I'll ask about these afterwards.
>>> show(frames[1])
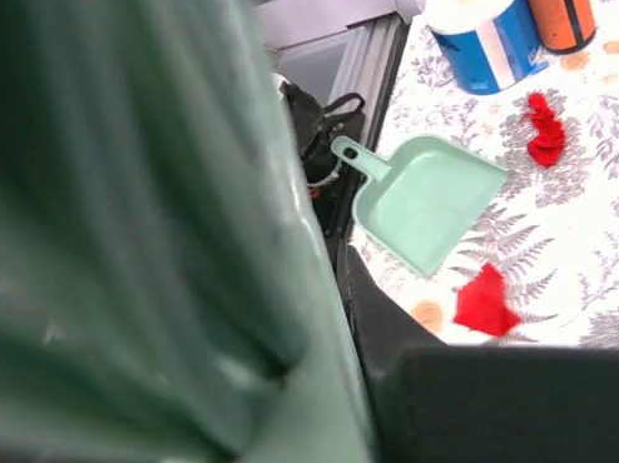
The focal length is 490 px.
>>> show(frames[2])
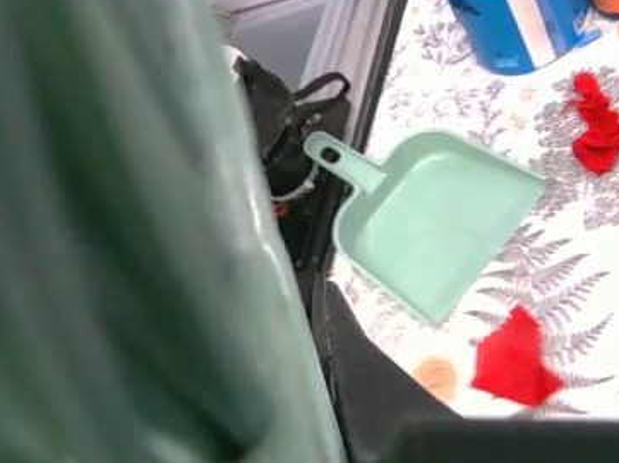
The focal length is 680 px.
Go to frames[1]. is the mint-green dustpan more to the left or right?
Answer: Right.
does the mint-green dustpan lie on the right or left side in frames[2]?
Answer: Right.
